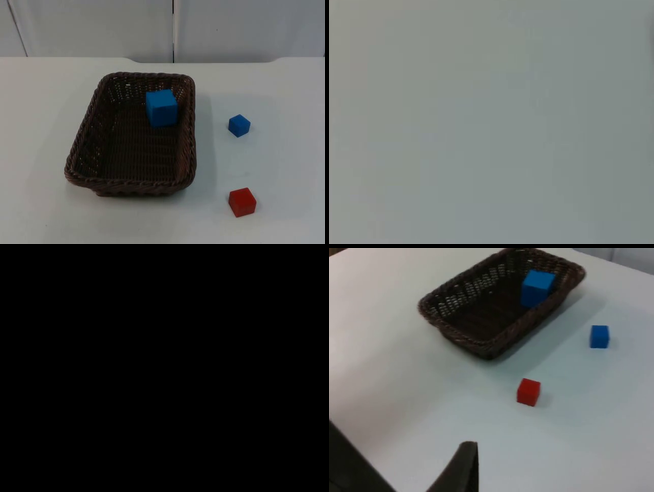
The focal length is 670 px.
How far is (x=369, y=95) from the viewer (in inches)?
23.24

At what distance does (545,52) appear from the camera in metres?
0.61

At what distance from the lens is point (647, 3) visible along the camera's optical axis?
65.2 cm

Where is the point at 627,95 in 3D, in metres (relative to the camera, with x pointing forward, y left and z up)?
(0.567, -0.114, 0.023)

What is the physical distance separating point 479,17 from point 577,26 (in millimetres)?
94

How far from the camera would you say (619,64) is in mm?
596

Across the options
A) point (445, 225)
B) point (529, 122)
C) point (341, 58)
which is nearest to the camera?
point (445, 225)

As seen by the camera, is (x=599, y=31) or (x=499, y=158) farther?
(x=599, y=31)

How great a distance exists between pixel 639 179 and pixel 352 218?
215mm

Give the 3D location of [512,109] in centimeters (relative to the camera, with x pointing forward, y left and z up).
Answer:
(56.6, -1.8, 1.1)

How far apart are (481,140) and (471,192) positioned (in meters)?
0.06

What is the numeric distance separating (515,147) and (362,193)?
0.403ft

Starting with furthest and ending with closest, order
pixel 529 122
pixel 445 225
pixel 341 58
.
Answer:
pixel 341 58 > pixel 529 122 > pixel 445 225

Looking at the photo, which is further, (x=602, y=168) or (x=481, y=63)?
(x=481, y=63)

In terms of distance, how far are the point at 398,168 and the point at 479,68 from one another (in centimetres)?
12.8

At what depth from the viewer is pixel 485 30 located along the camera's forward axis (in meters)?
0.64

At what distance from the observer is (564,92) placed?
575 millimetres

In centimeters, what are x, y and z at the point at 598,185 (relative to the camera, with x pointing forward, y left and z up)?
(50.2, -8.1, -4.7)

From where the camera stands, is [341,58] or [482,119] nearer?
[482,119]

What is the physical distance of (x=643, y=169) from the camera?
0.51m

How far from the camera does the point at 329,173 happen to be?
0.53 metres

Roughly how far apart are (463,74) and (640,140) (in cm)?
16.9

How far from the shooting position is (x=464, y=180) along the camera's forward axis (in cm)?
51.5
